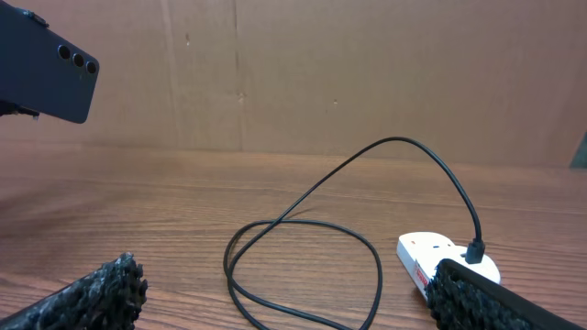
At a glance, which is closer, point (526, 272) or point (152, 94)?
point (526, 272)

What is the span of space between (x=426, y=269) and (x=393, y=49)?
40.6cm

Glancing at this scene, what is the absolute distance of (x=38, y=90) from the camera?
26.8cm

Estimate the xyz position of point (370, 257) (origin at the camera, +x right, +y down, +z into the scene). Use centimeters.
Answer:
(9.6, 11.3, 35.8)

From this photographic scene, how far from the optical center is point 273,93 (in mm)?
596

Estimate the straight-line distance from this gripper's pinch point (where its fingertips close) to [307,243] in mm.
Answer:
295

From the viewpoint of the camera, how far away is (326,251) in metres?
0.37

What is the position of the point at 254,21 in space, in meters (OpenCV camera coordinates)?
(-0.067, -0.262, 0.546)

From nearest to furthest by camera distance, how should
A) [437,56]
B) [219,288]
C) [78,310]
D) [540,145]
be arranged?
[78,310] → [219,288] → [437,56] → [540,145]

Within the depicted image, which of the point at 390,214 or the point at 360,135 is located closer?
the point at 390,214

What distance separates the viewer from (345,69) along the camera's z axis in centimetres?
56.1

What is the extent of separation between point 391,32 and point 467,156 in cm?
29.2

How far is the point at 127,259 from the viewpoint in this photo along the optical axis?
3.43 inches

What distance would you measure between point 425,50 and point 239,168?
403 mm

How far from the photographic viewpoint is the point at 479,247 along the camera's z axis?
26.4cm

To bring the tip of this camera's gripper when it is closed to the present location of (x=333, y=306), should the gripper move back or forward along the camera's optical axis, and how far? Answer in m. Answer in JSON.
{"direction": "forward", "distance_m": 0.201}

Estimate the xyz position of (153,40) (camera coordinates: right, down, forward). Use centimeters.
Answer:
(-26.9, -24.2, 58.0)

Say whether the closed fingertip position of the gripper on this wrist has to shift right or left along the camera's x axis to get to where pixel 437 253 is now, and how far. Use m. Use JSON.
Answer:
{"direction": "right", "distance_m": 0.144}

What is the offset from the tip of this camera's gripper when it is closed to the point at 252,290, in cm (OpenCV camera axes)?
(-4.0, 9.8, 21.8)

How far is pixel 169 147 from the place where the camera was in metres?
0.67

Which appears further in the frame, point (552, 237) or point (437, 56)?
point (437, 56)

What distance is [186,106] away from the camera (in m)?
0.63

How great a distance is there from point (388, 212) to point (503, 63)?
35.1 cm

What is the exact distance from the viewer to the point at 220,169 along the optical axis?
22.64 inches

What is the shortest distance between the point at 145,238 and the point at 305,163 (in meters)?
0.32

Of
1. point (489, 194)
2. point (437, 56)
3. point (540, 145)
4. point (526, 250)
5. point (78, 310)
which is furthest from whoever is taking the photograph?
point (540, 145)

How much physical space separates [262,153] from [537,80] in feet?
1.74
